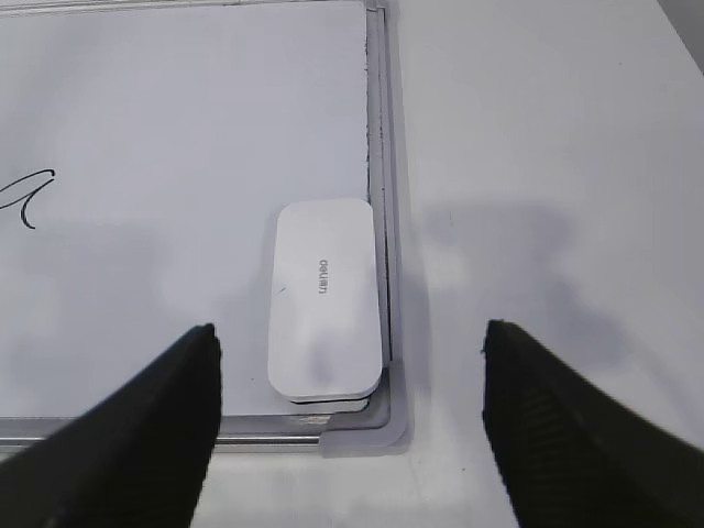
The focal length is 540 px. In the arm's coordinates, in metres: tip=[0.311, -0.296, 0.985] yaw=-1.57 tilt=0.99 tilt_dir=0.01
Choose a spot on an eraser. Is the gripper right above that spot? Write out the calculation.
Eraser: pixel (325, 310)
Where the gripper would land: (348, 490)
Offset right in the image ≈ -0.012 m
Offset up in the image ≈ 0.085 m
Image right, in the arm's axes = (cos(yaw), sin(yaw)) = (cos(-1.57), sin(-1.57)) = (0.001, -1.000)
Image up, in the arm's axes = (-sin(yaw), cos(yaw)) = (1.000, 0.001)
Move = offset right * image right + offset up * image up = -0.012 * (0.001, -1.000) + 0.085 * (1.000, 0.001) = (0.085, 0.012) m
Goal = tip + move = (0.311, -0.296) + (0.085, 0.012) = (0.396, -0.284) m
Length of the move = sqrt(0.085^2 + 0.012^2) = 0.086 m
Lined up (within 0.02 m)? 0.086 >= 0.02, so no
